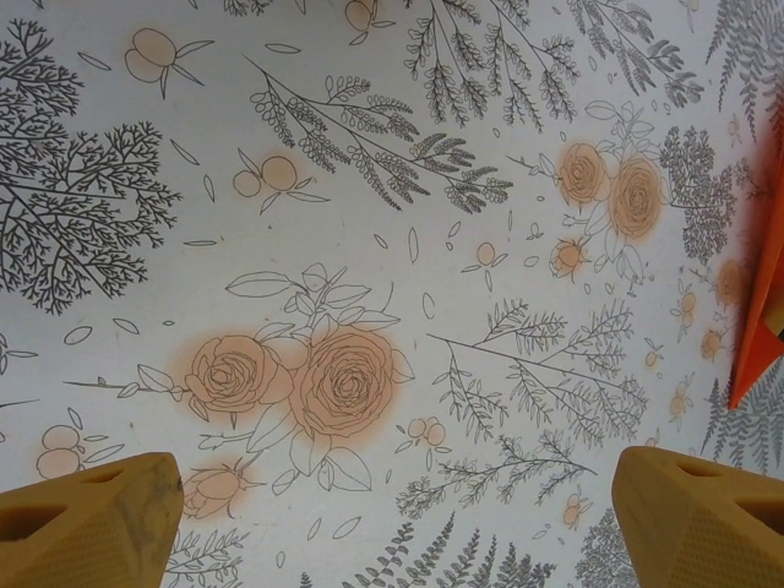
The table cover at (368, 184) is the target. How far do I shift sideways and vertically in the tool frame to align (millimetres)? 10 left, 33 up
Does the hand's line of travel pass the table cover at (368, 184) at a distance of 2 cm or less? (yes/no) no
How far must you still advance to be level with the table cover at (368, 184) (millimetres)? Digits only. 102
